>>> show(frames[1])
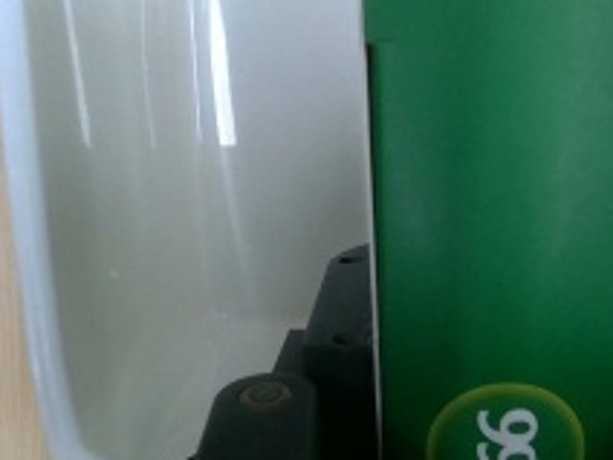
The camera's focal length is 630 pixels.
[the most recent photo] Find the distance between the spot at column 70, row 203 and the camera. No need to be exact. around 154 millimeters
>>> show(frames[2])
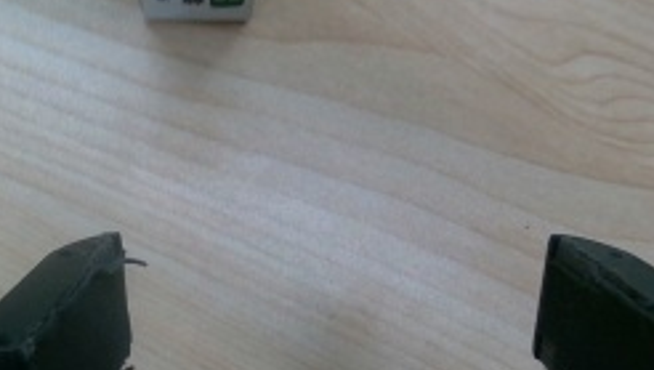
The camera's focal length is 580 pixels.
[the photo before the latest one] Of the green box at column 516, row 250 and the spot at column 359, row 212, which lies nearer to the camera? the green box at column 516, row 250
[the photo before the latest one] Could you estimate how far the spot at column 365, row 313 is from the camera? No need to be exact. around 92 millimeters
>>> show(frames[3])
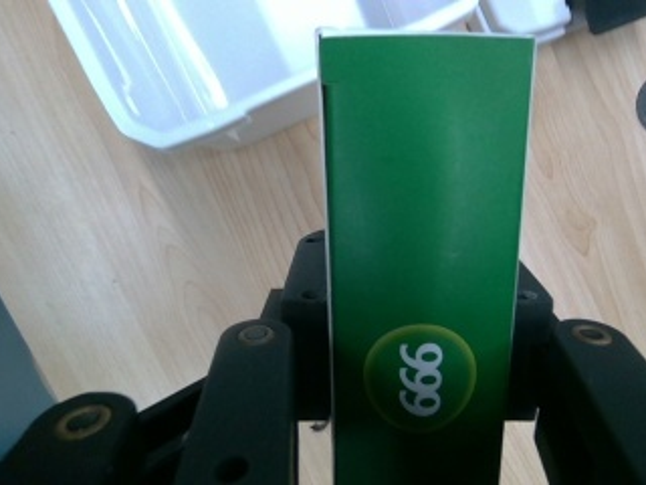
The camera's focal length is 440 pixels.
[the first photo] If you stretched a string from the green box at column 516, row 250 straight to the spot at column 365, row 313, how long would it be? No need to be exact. around 33 millimeters
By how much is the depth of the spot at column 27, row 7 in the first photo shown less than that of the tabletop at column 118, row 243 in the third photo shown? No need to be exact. 186 millimeters
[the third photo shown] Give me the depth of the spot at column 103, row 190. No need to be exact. around 326 millimeters
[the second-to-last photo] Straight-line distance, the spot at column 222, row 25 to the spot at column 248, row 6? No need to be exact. around 10 millimeters
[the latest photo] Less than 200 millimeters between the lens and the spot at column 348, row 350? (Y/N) Y
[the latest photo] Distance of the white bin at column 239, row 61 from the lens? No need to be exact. around 312 millimeters
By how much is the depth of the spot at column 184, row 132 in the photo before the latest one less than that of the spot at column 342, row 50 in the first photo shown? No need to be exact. 114 millimeters
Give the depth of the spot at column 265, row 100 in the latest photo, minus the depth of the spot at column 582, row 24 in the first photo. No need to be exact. 137 millimeters
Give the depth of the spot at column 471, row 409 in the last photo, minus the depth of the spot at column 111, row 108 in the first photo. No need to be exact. -191 millimeters
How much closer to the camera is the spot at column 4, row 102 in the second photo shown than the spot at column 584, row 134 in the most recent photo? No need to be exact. 177 millimeters
